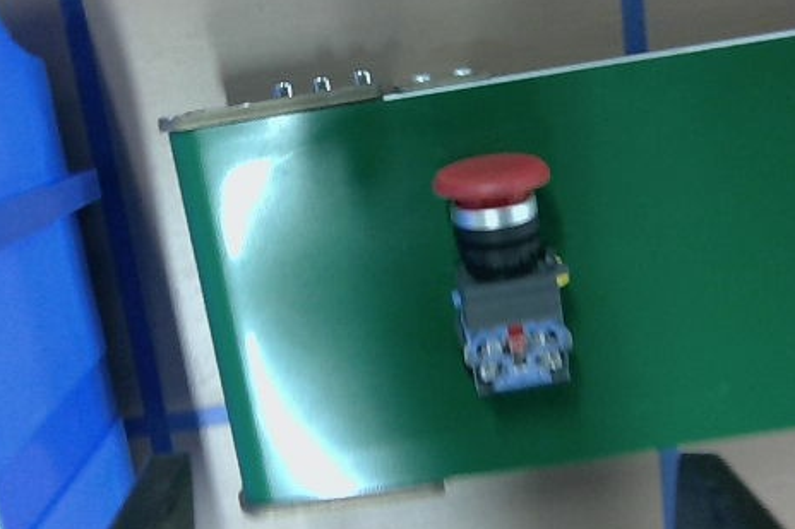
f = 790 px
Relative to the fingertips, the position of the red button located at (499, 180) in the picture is higher.
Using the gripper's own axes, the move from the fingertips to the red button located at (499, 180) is 0.028 m right, 0.046 m up and 0.121 m forward.
